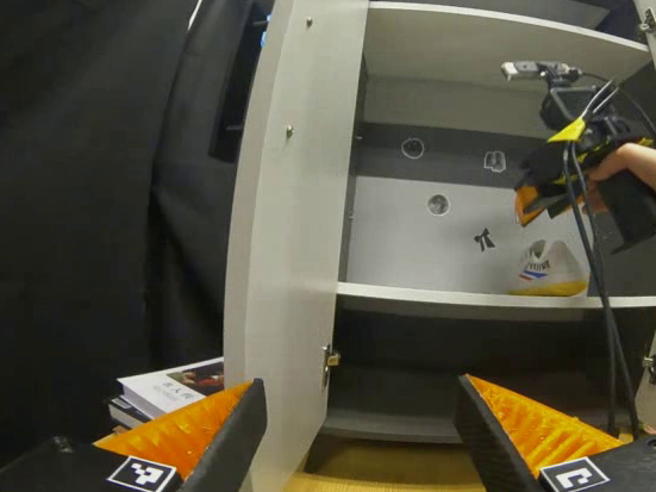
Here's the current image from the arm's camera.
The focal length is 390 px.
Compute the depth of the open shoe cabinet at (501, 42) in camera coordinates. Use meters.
Approximately 0.439 m.

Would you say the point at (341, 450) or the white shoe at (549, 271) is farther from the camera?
The point at (341, 450).

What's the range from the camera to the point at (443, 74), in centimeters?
Approximately 59.8 cm.

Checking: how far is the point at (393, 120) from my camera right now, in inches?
Approximately 26.2 in.

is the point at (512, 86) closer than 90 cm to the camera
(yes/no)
Yes.

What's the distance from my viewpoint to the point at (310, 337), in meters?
Approximately 0.329 m.

